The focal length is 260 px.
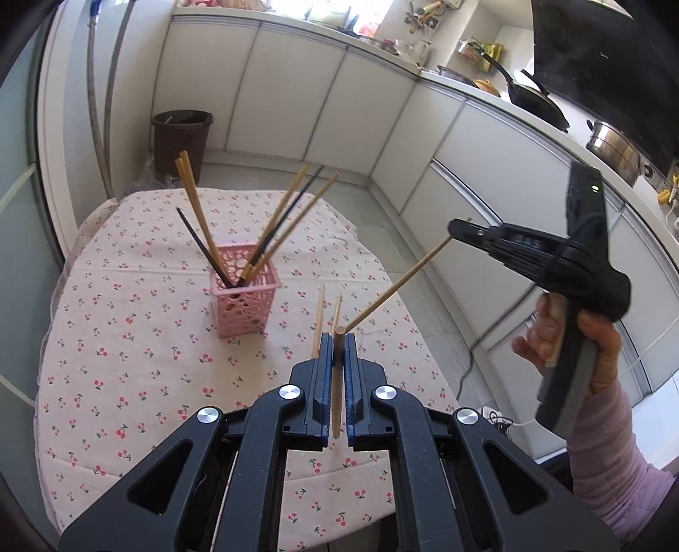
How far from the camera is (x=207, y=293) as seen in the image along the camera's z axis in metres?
0.35

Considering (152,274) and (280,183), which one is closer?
(152,274)

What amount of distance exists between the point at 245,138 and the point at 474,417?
1301 mm

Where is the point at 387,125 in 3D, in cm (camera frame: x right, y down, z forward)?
(25.2, -79.1, 119.0)

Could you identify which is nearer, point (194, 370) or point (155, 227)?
point (194, 370)

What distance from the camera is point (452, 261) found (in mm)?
909

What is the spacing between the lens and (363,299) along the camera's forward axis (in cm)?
46.2

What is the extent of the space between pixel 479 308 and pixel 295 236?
65.7 centimetres

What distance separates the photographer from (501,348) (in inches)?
27.45

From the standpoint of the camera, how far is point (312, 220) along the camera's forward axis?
0.57 m

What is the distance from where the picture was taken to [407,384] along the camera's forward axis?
36.9cm

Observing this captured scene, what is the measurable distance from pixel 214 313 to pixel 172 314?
0.07 m

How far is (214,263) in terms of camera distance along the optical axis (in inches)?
10.70

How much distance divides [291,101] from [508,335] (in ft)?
4.13

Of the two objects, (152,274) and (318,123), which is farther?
(318,123)

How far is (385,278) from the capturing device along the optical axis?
0.53 m

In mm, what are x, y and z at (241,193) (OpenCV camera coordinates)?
(-219, -187, 537)

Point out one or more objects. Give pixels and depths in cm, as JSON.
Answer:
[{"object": "pink basket", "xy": [245, 293], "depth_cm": 26.7}, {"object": "cherry-print table", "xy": [127, 382], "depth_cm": 21.6}]
